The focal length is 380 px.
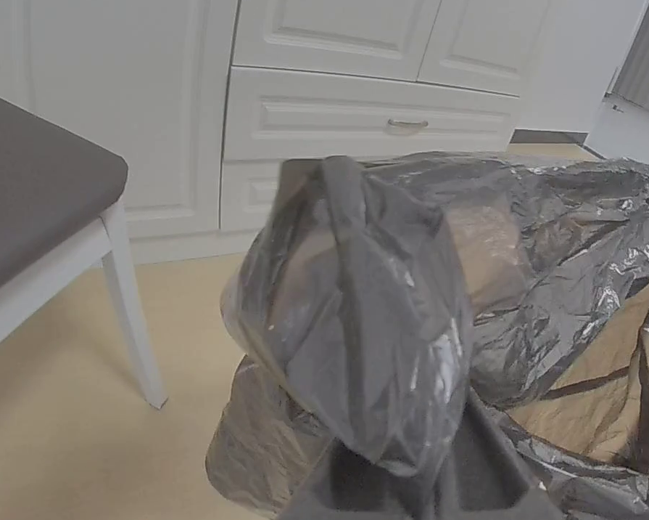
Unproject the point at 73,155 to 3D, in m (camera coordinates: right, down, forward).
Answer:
(-0.251, -0.088, 0.338)

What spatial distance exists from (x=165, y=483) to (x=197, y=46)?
66.3cm

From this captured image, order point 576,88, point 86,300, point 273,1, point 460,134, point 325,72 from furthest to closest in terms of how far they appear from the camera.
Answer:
point 576,88 → point 460,134 → point 86,300 → point 325,72 → point 273,1

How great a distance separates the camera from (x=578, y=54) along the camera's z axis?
156.6cm

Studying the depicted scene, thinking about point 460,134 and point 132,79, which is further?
point 460,134

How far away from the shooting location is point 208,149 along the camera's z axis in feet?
2.265

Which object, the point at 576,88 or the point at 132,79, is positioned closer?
the point at 132,79

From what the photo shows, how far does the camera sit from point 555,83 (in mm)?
1657

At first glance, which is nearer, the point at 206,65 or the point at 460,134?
the point at 206,65

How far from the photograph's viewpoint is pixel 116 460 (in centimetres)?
53.8

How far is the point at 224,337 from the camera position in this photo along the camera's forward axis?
0.746 metres

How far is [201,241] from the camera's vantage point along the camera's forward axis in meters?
0.846

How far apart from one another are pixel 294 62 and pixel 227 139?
0.189 meters

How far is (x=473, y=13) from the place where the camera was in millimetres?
656

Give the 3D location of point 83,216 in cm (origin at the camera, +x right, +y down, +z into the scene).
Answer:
(-20.7, -2.7, 30.6)

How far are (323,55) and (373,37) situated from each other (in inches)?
4.21

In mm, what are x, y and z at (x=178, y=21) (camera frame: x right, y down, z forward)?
(-248, -353, 509)

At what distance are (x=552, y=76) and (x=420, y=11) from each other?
4.957ft

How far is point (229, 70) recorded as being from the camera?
594 mm

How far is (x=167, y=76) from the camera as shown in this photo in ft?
1.860

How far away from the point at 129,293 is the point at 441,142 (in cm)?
75.7

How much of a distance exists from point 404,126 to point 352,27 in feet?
0.871

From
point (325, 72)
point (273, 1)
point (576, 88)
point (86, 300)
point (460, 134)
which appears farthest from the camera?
point (576, 88)
